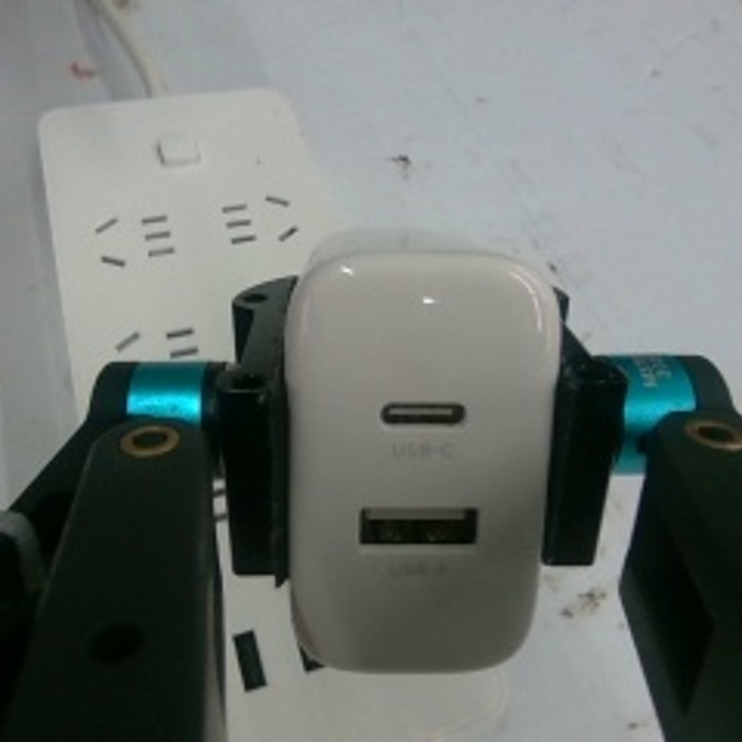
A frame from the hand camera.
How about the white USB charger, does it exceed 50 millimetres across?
No.
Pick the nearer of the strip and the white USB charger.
The white USB charger.
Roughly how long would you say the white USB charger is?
58 millimetres.
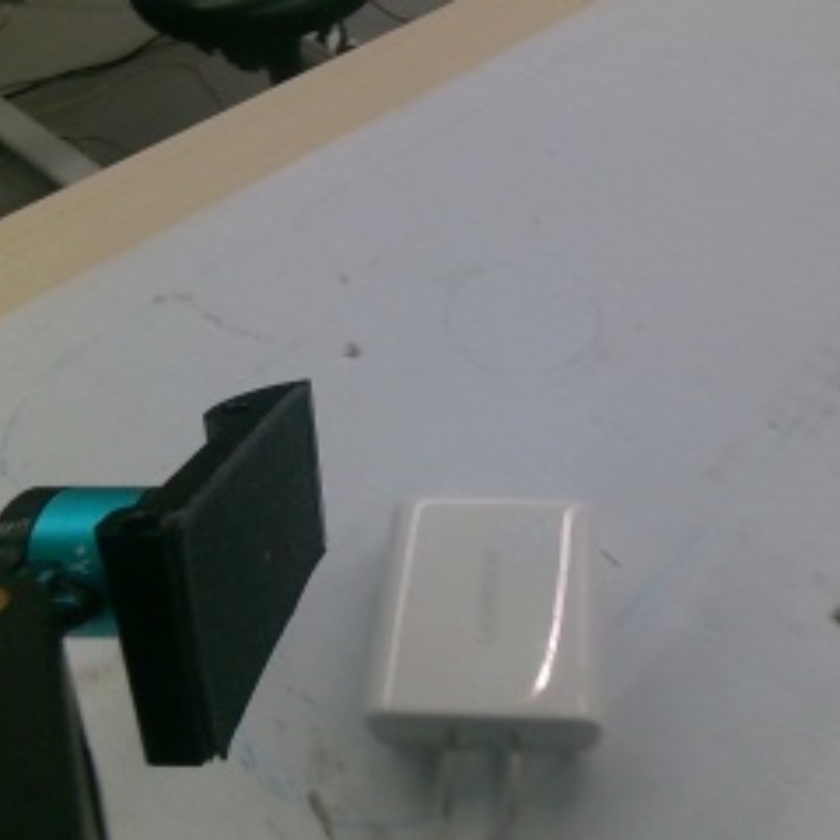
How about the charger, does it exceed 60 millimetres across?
No.
